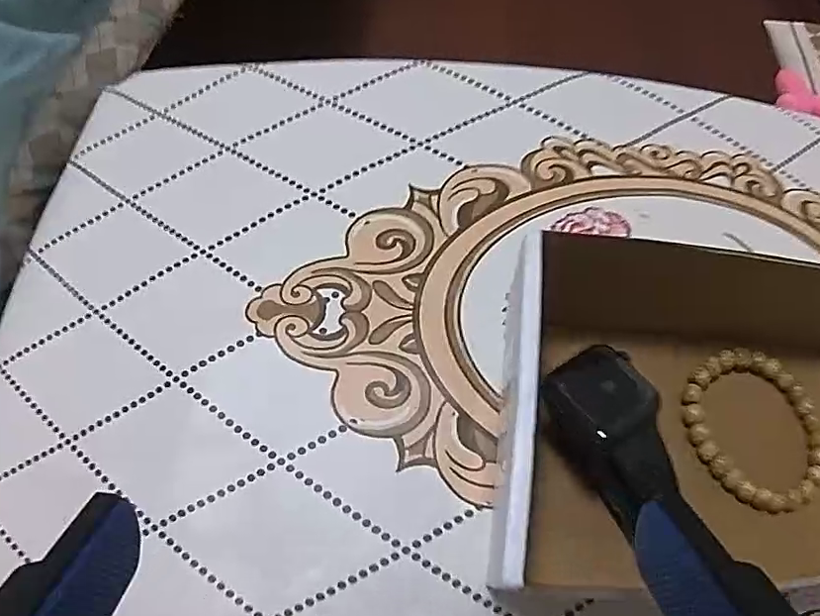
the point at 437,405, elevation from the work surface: 0.000 m
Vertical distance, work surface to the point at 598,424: 0.050 m
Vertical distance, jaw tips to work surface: 0.115 m
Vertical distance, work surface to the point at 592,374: 0.045 m
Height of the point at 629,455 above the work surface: 0.047 m
